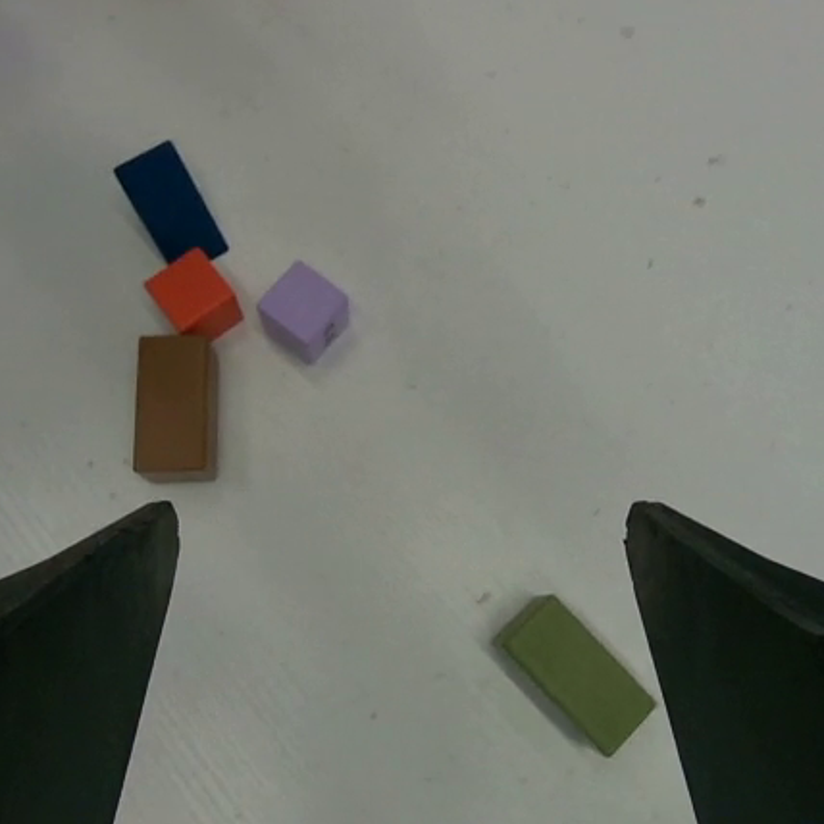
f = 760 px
Suppose the image is mirrored across its vertical midline. Is the green block at (547, 642) then left or right of centre? Answer: Left
If the green block at (547, 642) were nudged away from the picture's centre line, which way would it travel, left or right? Answer: Right
In a selfie-style mirrored version of this photo, is the brown block at (176, 376) on the right side? Answer: Yes
